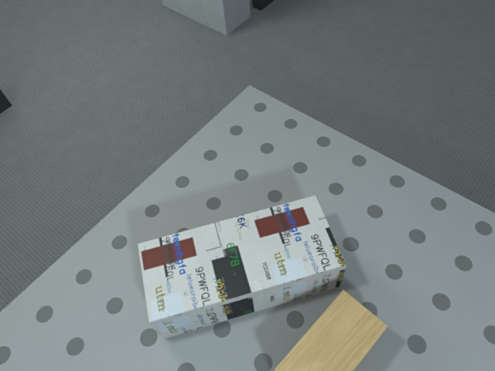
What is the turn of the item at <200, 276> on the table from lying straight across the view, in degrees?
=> 16
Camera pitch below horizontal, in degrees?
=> 56
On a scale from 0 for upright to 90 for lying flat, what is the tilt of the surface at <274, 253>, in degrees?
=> 90
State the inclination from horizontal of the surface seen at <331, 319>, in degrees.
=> 0
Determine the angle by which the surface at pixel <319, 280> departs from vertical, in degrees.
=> 0
